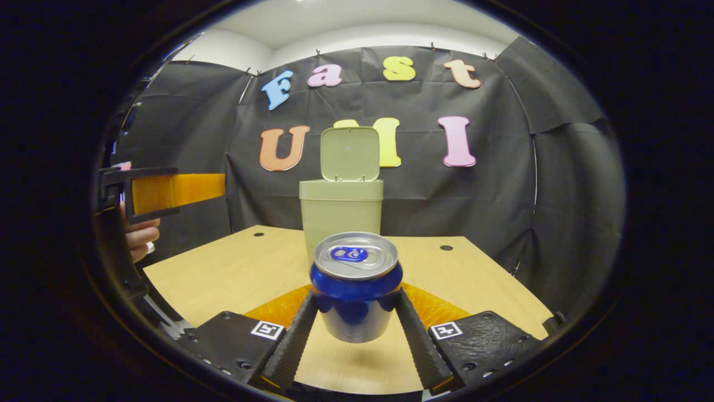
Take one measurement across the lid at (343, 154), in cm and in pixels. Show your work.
Real span ≈ 19.0 cm
Endpoints: (320, 154), (379, 154)
Span in pixels = 379 − 320 = 59 px
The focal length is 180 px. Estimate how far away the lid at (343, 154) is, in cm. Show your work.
Distance = focal length × real span ÷ span in pixels = 180 × 19.0 ÷ 59 = 58.0 cm
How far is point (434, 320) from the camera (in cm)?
7.3
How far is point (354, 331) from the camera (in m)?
0.102
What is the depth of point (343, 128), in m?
0.516
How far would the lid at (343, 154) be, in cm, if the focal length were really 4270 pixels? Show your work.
Distance = focal length × real span ÷ span in pixels = 4270 × 19.0 ÷ 59 = 1375.1 cm
